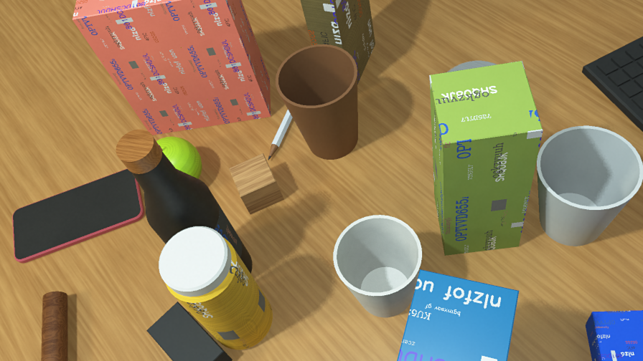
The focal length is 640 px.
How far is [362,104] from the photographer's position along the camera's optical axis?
76.0cm

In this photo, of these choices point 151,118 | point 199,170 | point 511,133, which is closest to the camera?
point 511,133

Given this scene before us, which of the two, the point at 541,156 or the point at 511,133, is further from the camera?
the point at 541,156

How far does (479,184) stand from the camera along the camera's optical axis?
528 mm

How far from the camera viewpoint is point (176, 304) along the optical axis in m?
0.63

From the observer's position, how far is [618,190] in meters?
0.59

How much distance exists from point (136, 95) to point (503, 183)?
42.3cm

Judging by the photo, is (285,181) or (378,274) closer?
(378,274)

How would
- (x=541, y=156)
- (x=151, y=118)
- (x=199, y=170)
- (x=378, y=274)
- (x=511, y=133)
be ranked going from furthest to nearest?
(x=151, y=118), (x=199, y=170), (x=378, y=274), (x=541, y=156), (x=511, y=133)

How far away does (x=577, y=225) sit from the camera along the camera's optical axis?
575 millimetres

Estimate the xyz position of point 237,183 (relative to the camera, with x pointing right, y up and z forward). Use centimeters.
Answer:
(-8.9, -0.3, 68.1)

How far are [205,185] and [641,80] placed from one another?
1.577ft

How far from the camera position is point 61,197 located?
0.75 meters

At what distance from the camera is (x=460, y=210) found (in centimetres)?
56.4

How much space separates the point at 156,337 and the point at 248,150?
244 millimetres

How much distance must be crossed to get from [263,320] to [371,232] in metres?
0.13

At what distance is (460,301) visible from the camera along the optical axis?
42.6cm

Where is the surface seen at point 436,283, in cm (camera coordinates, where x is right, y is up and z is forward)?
(7.9, -7.0, 43.5)

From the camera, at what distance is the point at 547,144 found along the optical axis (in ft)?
1.89

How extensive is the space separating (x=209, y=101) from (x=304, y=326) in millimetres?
286

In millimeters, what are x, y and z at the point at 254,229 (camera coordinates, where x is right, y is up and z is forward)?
(-73, -54, 695)

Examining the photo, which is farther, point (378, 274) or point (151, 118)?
point (151, 118)

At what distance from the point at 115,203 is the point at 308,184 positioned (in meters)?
0.23
